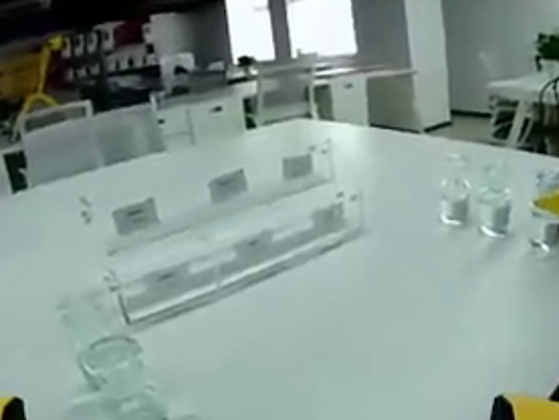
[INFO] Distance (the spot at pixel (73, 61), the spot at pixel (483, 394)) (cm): 569.4
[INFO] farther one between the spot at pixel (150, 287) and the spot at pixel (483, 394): spot at pixel (150, 287)
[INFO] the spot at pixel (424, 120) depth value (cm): 448.4
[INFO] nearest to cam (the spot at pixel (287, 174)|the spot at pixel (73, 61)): spot at pixel (287, 174)
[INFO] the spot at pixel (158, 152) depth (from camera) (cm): 132.6
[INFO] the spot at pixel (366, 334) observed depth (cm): 37.6
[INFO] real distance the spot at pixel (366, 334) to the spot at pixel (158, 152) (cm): 110.1
